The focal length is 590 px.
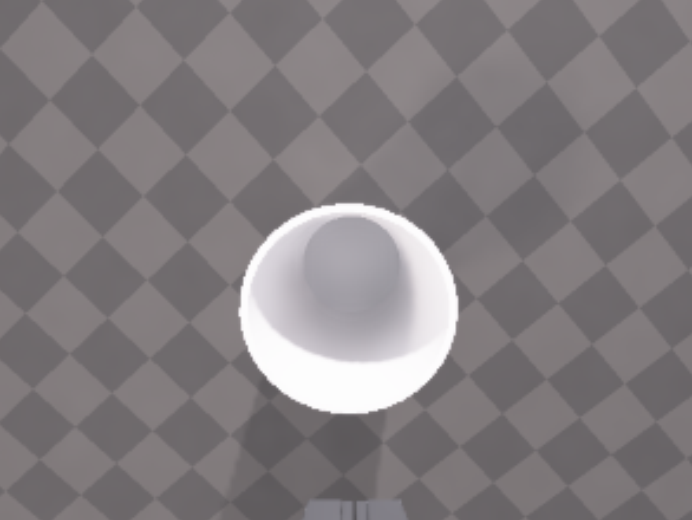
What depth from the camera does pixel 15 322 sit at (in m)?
0.364

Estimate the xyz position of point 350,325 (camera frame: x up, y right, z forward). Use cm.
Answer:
(-3.9, 0.3, 33.5)

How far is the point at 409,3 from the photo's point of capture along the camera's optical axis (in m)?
0.327

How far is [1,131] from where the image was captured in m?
0.344

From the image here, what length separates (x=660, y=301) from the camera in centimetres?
35.3

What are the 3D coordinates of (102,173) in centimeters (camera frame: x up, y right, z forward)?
(4.7, -13.8, 34.7)

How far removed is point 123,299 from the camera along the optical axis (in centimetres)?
36.0

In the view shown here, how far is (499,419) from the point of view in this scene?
1.210 ft

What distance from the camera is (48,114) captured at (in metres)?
0.342

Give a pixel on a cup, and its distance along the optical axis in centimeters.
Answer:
(348, 308), 35.4 centimeters

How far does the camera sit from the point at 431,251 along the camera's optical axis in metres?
0.240
